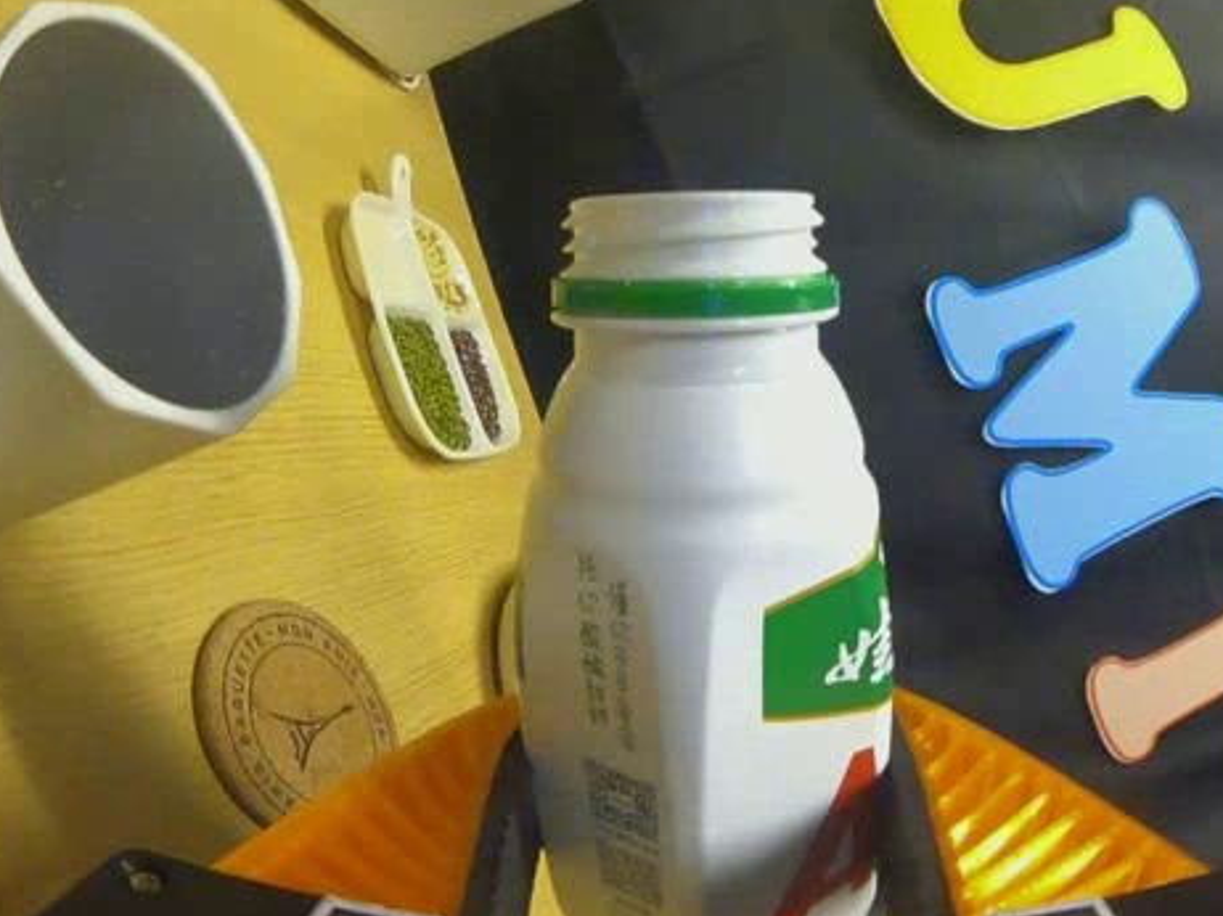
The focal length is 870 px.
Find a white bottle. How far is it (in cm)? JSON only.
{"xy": [708, 583], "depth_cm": 9.5}
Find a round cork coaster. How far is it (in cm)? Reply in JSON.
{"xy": [295, 721], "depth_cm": 22.3}
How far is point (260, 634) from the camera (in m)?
0.23
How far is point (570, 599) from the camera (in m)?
0.10
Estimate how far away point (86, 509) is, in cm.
18.3
